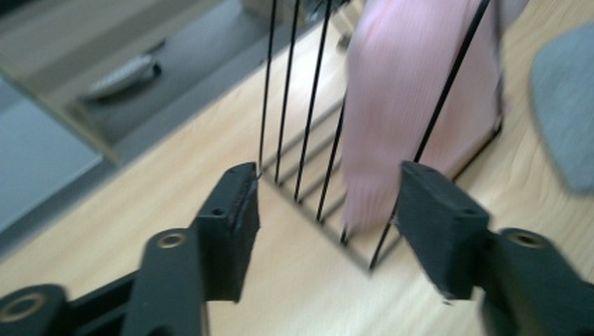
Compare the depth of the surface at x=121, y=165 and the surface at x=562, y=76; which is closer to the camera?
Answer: surface at x=562, y=76
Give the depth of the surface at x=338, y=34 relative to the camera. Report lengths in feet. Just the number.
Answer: 1.5
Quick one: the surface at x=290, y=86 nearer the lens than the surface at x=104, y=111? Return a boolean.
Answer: True
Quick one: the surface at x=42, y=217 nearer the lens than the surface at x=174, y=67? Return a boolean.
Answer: True
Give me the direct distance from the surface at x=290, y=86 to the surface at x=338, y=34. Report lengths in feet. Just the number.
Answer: 0.4
